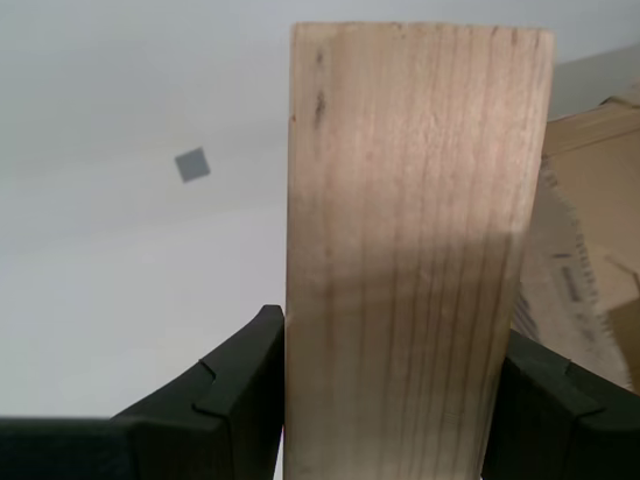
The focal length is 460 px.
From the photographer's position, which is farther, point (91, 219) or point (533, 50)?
point (91, 219)

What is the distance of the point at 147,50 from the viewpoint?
38.7 cm

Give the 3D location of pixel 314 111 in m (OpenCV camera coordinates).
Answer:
(-0.001, -0.018, 0.064)

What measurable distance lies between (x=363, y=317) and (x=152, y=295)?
1.043ft

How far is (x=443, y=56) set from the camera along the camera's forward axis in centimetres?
6.2

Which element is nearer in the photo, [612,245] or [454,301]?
[454,301]

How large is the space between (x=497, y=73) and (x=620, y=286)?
37.4 cm

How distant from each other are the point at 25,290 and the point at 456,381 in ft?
1.223

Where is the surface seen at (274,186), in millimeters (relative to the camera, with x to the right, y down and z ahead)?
(-37, -44, 376)

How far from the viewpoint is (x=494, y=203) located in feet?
0.224

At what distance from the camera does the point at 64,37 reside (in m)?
0.384

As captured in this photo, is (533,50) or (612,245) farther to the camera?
(612,245)

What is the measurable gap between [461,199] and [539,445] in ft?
0.125

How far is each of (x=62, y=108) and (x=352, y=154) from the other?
1.274ft

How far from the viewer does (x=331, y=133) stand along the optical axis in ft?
0.213

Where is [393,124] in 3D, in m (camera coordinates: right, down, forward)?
(0.010, -0.016, 0.064)

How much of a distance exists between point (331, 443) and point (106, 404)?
0.324 meters

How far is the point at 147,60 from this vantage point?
0.386 metres

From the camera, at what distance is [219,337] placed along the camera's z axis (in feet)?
1.167

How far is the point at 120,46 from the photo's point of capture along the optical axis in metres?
0.386

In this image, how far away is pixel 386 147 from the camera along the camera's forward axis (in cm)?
6.5
